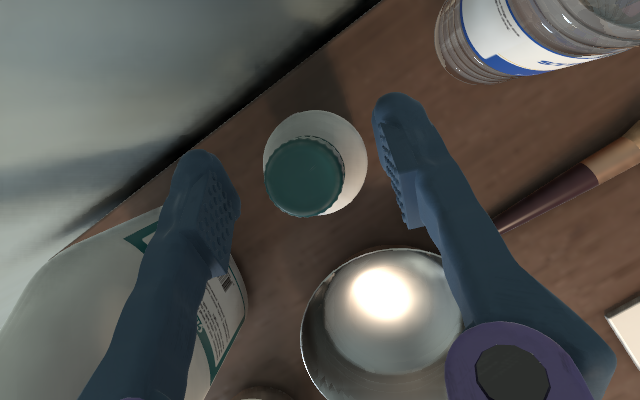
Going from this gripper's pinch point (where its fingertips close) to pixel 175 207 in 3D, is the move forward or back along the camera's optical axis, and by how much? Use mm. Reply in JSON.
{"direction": "back", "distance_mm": 21}

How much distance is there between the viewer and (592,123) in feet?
0.790

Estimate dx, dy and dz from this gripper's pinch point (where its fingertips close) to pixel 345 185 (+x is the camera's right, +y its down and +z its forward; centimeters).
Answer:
(1.7, 0.9, 2.0)

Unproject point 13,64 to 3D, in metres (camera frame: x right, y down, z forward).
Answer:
(-0.080, -0.035, 0.098)

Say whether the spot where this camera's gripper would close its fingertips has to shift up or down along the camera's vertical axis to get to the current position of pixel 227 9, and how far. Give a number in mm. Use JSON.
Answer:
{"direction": "up", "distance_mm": 60}

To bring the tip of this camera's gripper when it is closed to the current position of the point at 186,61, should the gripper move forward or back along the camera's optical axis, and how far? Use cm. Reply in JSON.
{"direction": "forward", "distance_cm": 3.0}

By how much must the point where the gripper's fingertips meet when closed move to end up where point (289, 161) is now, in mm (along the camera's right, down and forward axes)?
(-3, 2, -13)

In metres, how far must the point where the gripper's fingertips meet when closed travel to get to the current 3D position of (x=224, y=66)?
0.099

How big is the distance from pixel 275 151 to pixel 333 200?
2.5 cm

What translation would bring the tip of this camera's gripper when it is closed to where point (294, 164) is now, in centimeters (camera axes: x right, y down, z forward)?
(-0.2, 0.3, -1.3)

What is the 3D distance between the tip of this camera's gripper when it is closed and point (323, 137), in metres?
0.019

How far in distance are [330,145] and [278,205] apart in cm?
2.9

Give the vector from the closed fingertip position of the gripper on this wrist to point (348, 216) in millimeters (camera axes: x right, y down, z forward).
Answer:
(27, 26, 129)

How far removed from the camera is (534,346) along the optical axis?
0.179 feet

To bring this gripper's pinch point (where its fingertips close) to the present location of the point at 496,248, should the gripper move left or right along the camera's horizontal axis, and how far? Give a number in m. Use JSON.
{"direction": "right", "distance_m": 0.041}

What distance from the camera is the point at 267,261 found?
27.5cm

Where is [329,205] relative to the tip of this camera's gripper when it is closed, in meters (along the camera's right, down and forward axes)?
(0.010, 0.016, -0.011)

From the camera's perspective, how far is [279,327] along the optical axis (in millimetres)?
285

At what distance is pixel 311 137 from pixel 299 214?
27mm

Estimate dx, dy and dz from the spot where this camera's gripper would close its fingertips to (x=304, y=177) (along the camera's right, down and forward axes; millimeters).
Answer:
(2, 7, -12)
